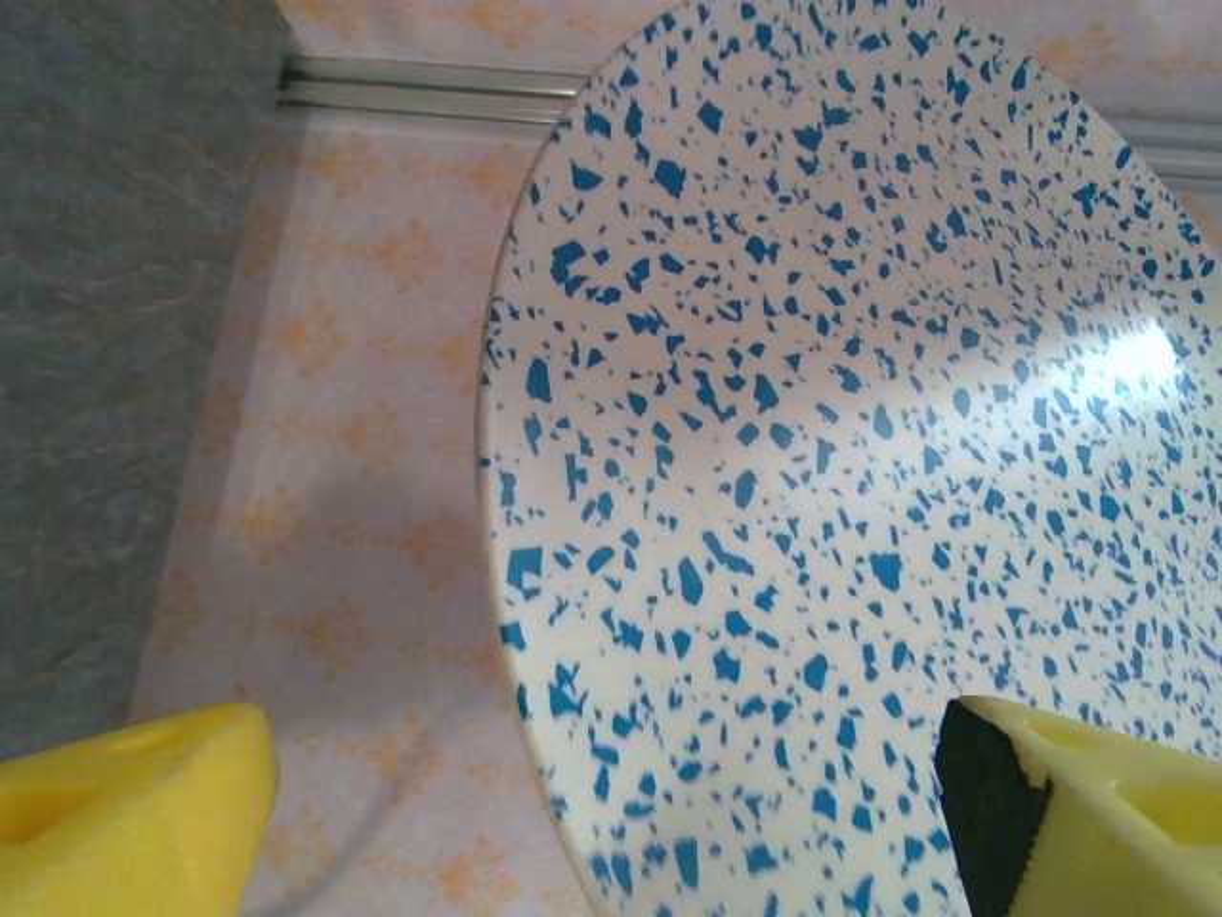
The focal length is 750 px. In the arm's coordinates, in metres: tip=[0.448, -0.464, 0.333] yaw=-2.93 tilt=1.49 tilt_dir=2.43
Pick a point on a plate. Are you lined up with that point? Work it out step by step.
Plate: pixel (860, 480)
Going straight down, the gripper lands at: (595, 736)
Gap right in the image ≈ 0.043 m
Gap up in the image ≈ -0.033 m, after correcting for the viewing angle (in raw pixels, the point is above the landing spot)
Image right, in the arm's axes = (cos(yaw), sin(yaw)) = (cos(-2.93), sin(-2.93)) = (-0.978, -0.210)
Image up, in the arm's axes = (-sin(yaw), cos(yaw)) = (0.210, -0.978)
Move = gap right × image right + gap up × image up = 0.043 × (-0.978, -0.210) + (-0.033) × (0.210, -0.978) = (-0.049, 0.023) m
New position = tip + move = (0.448, -0.464) + (-0.049, 0.023) = (0.399, -0.441) m
Distance to move = √((-0.049)² + 0.023²) = 0.054 m
Lined up (within 0.02 m)? 0.054 ≥ 0.02, so no
